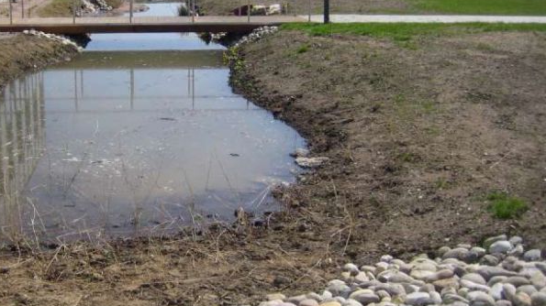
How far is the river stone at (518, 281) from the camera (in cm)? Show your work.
Edge pixels: (504, 281), (530, 280)
Physical size: about 15.7 cm
Size in the image = sqrt((530 - 504)^2 + (281 - 280)^2) = 26 px
Focal length: about 720 px
Depth = focal length * physical size / size in the image = 720 * 15.7 / 26 = 434.8 cm
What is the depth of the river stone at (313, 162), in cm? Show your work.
Edge pixels: (294, 160), (327, 160)
Physical size: about 40.1 cm
Size in the image = 327 - 294 = 33 px
Depth = focal length * physical size / size in the image = 720 * 40.1 / 33 = 874.9 cm
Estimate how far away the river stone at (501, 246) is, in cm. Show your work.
Edge pixels: (488, 248), (514, 246)
Physical size: about 17.9 cm
Size in the image = sqrt((514 - 488)^2 + (248 - 246)^2) = 26 px
Depth = focal length * physical size / size in the image = 720 * 17.9 / 26 = 495.7 cm
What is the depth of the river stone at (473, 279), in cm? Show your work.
Edge pixels: (460, 277), (486, 283)
Physical size: about 16.8 cm
Size in the image = sqrt((486 - 460)^2 + (283 - 277)^2) = 27 px
Depth = focal length * physical size / size in the image = 720 * 16.8 / 27 = 448.0 cm
